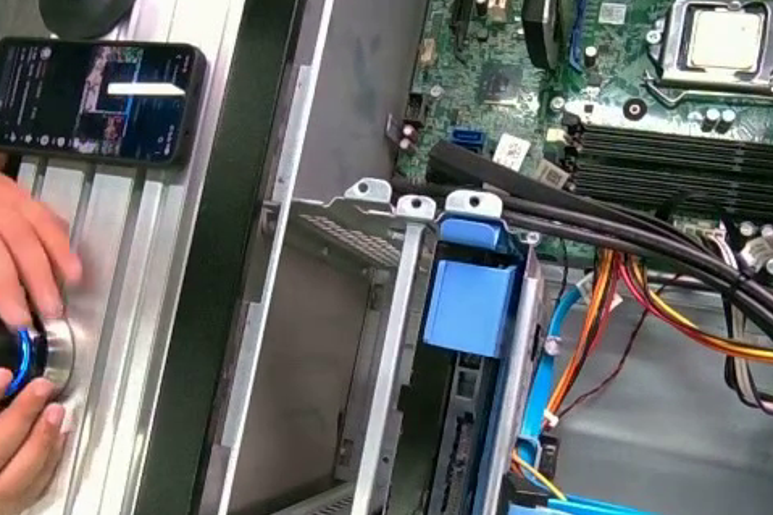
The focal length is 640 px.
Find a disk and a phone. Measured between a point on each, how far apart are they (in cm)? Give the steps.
Disk: at (470, 307), depth ≈ 19.0 cm
Phone: at (92, 99), depth ≈ 41.0 cm
Offset in the image plane ≈ 26.9 cm
Depth offset = 41.0 - 19.0 = 22.0 cm
Straight-line distance = √(offset in the image plane² + depth offset²) = √(26.9² + 22.0²) = 34.8 cm
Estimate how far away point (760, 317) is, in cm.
24.2
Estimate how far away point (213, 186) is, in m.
0.20
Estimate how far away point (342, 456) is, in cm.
35.1
